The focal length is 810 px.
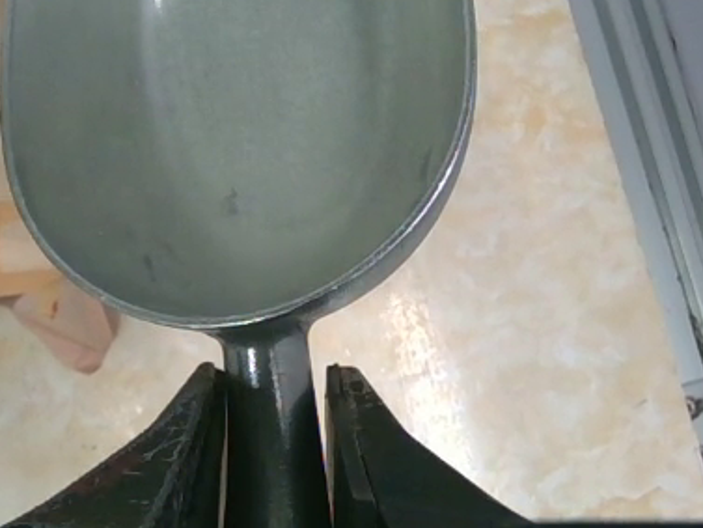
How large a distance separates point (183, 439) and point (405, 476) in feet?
0.097

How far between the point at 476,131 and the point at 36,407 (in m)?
0.300

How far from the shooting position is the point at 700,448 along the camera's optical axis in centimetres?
47.5

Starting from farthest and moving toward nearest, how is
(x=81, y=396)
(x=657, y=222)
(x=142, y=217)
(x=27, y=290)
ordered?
(x=657, y=222), (x=81, y=396), (x=27, y=290), (x=142, y=217)

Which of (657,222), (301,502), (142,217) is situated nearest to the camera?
(301,502)

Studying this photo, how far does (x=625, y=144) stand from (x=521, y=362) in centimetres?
14.7

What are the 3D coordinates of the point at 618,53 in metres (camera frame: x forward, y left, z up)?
(0.504, -0.163, 0.129)

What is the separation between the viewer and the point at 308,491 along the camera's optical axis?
0.087 meters

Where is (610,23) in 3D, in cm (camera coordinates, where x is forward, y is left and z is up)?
(50.5, -15.8, 14.8)

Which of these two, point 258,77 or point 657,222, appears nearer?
point 258,77

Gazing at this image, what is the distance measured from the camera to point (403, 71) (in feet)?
0.501

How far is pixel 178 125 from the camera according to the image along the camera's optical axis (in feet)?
0.520

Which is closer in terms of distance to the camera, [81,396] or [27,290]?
[27,290]

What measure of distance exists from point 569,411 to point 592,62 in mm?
209

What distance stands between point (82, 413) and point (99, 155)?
1.096 ft

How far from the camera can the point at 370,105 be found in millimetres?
156

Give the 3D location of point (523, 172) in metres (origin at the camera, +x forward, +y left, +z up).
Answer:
(0.483, -0.100, 0.054)

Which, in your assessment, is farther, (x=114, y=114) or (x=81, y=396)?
(x=81, y=396)

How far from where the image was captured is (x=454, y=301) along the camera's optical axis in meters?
0.471

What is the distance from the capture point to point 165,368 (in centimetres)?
45.2

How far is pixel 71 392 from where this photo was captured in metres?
0.446

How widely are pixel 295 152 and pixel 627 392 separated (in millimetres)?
371

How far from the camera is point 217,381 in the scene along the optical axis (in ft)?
0.410
